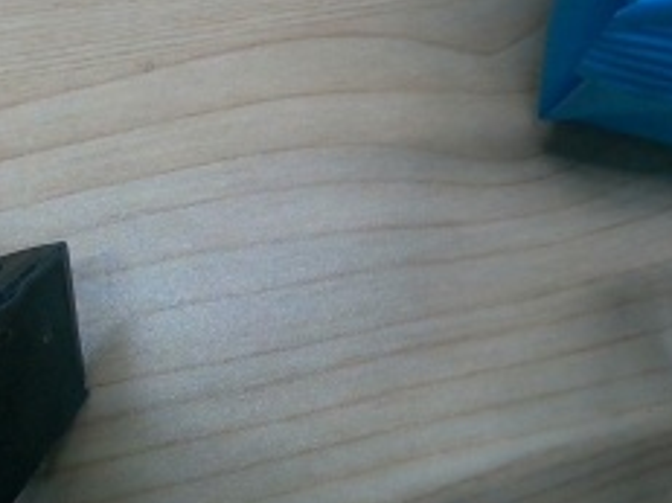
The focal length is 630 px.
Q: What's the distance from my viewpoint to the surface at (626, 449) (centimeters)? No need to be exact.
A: 9 cm
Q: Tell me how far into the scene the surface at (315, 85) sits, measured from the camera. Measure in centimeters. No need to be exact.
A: 12 cm
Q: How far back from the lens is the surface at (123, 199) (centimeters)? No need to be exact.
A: 11 cm
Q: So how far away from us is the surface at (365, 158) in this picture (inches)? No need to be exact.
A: 4 in
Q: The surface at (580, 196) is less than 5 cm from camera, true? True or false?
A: false
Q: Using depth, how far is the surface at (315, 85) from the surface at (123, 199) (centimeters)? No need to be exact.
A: 4 cm
